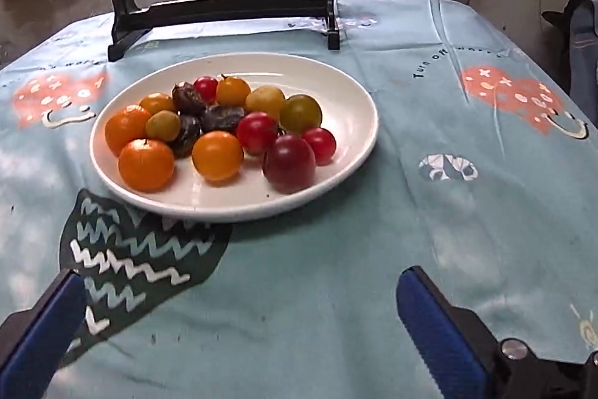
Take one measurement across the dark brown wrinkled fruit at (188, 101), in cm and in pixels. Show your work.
Physical span ≈ 3.7 cm
Edge pixels: (175, 85), (199, 115)
Span in the image = √((199 - 175)² + (115 - 85)²) = 38 px
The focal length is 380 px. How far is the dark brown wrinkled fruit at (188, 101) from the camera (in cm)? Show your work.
Distance = focal length × physical span / span in the image = 380 × 3.7 / 38 = 37.0 cm
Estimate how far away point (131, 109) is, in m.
0.314
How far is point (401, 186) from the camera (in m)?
0.272
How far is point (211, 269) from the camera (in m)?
0.240
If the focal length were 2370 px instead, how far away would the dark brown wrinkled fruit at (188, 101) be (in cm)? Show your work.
Distance = focal length × physical span / span in the image = 2370 × 3.7 / 38 = 230.8 cm
